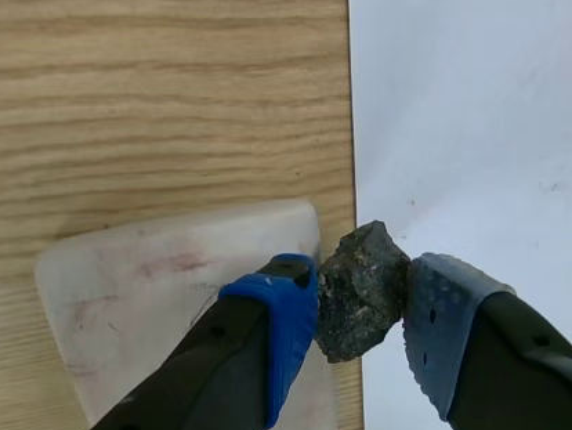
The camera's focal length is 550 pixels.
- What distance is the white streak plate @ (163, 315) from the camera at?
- roughly 12 cm
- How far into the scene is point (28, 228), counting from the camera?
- roughly 12 cm
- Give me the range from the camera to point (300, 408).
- roughly 14 cm
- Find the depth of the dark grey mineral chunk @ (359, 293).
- roughly 13 cm
